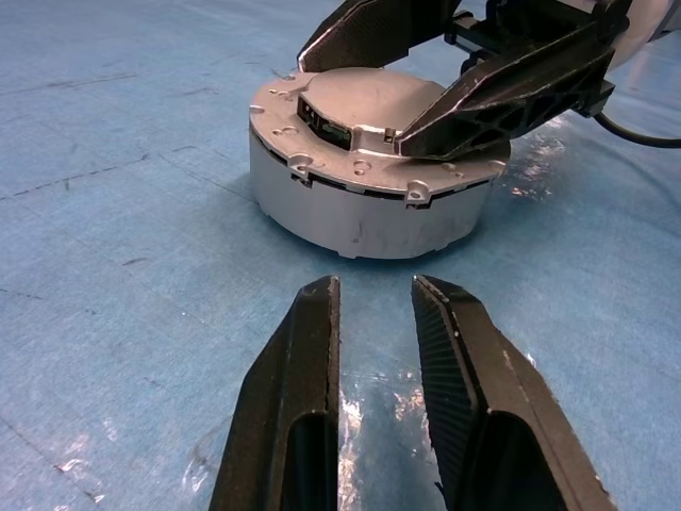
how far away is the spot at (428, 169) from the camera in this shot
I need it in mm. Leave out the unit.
130
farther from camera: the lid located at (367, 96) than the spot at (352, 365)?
Yes
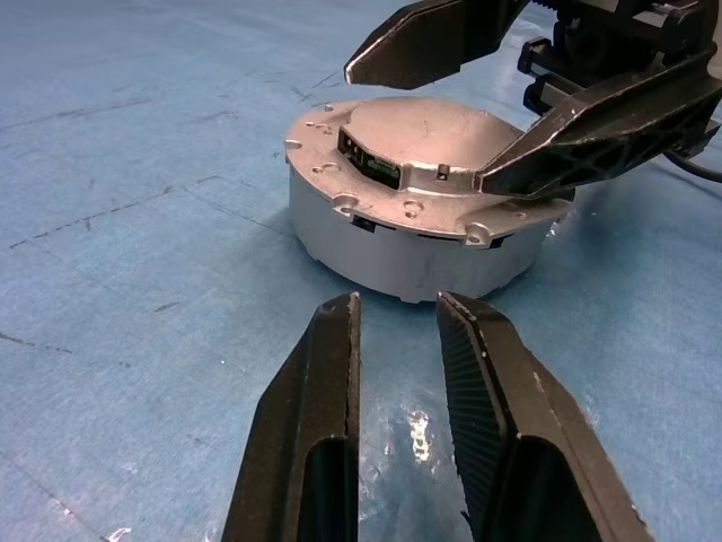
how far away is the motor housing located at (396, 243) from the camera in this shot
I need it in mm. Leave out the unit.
127
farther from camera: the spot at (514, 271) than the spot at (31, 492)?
Yes
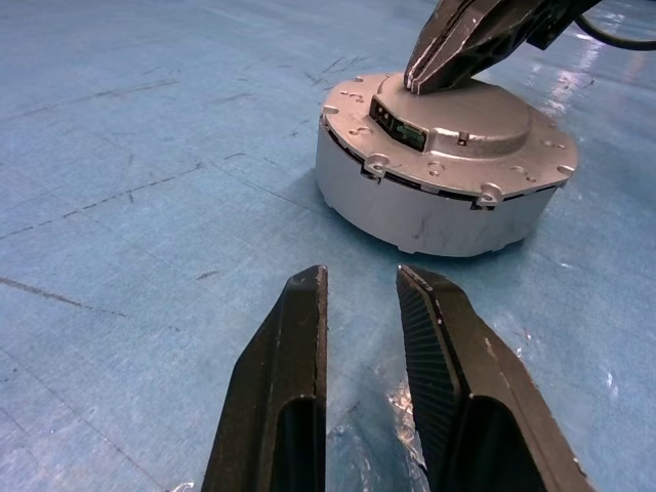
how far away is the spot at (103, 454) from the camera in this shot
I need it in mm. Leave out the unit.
91
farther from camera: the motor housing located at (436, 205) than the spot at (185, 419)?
Yes
